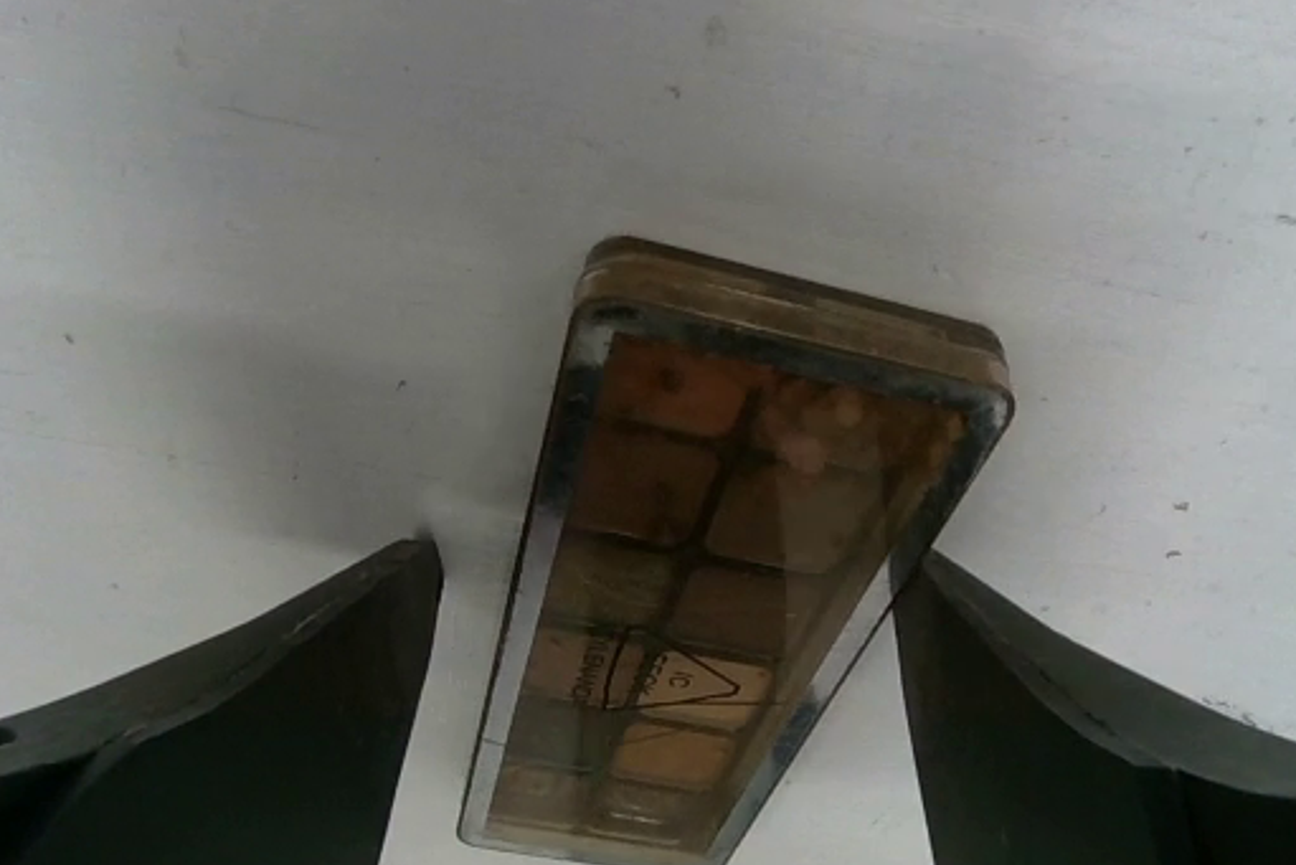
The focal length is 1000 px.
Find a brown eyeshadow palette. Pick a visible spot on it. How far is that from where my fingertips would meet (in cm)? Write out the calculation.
Where the fingertips would meet: pixel (663, 567), depth ≈ 14.9 cm
Brown eyeshadow palette: pixel (731, 556), depth ≈ 13.4 cm
Ahead = object depth - fingertip depth = 13.4 - 14.9 = -1.5 cm
Right of the fingertips ≈ 1.0 cm
Down from the fingertips ≈ -0.3 cm
Distance = √(ahead² + right² + down²) = √((-1.5)² + 1.0² + (-0.3)²) = 1.8 cm
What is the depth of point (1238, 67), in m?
0.10
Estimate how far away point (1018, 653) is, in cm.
10.0
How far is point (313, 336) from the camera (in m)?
0.12
